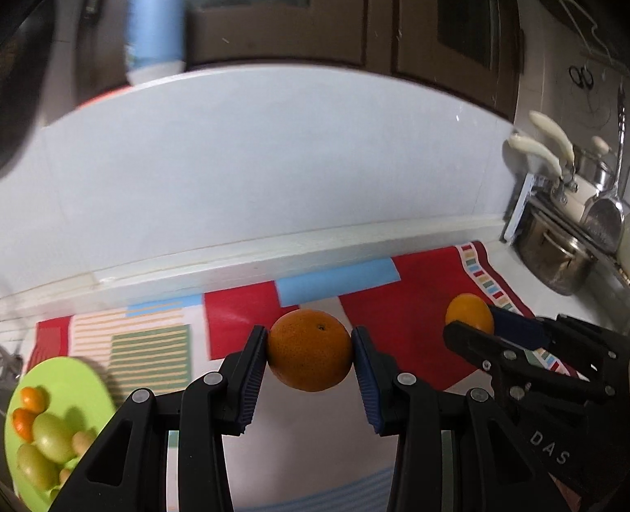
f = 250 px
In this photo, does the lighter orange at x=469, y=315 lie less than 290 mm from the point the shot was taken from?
Yes

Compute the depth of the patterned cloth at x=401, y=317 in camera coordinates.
270 mm

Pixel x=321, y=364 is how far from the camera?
97 mm

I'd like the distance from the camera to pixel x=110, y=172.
173 mm

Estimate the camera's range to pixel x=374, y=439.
163 mm

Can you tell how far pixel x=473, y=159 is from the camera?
312 mm

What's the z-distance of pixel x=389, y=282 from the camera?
306 mm

